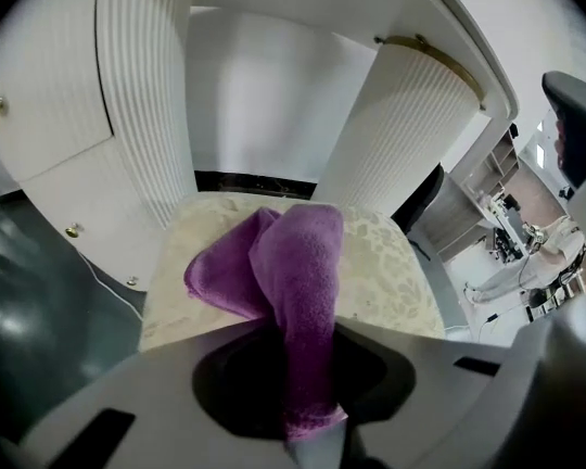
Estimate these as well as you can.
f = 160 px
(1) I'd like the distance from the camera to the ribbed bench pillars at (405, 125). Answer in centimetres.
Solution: 26.9 centimetres
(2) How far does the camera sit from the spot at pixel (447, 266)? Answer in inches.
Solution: 52.1 inches
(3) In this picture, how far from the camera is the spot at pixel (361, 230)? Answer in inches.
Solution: 8.0 inches
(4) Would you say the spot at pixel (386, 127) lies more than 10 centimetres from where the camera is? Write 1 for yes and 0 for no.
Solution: 1
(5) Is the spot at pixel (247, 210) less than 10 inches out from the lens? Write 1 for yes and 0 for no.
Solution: 1
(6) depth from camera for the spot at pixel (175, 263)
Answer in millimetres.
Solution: 126 millimetres
